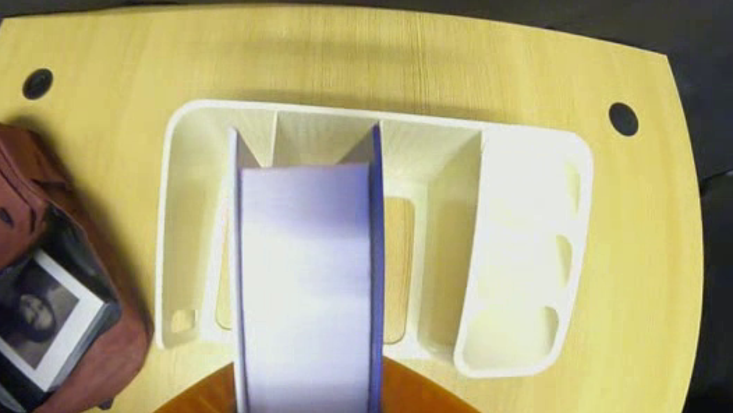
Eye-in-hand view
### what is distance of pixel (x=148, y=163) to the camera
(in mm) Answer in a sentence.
Looking through the camera, pixel (x=148, y=163) is about 499 mm away.

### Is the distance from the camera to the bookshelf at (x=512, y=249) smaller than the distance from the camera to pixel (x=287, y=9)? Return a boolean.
True

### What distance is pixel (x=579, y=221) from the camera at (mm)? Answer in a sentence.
The z-distance from the camera to pixel (x=579, y=221) is 348 mm.

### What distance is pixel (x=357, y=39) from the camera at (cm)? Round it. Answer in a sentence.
The depth of pixel (x=357, y=39) is 56 cm.

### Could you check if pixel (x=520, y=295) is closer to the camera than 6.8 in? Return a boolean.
False

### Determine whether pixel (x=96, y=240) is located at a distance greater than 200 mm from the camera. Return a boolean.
True

